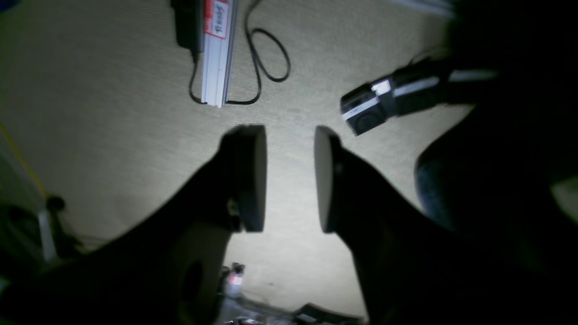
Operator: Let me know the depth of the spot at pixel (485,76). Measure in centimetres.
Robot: Its depth is about 56 cm.
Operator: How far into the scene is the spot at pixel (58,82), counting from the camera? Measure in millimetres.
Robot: It's 804 mm away.
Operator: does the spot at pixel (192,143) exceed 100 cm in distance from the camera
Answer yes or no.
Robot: No.
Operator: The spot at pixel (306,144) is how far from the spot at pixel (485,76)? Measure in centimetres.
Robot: Estimated: 48 cm.
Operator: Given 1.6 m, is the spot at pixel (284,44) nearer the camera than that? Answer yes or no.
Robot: Yes.
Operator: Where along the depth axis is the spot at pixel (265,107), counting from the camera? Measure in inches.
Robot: The depth is 30 in.
